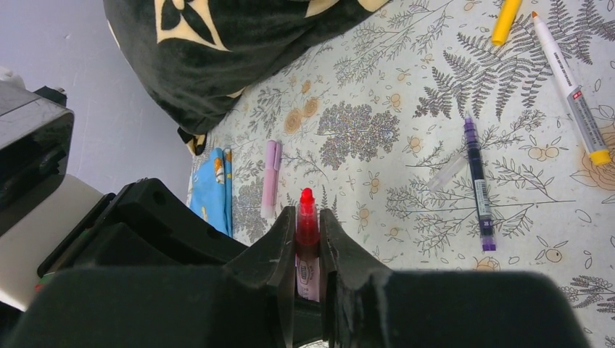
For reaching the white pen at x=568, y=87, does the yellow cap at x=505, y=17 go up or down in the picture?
Down.
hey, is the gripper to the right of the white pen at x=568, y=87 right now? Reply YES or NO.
NO.
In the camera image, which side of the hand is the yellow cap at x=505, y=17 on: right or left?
Right.
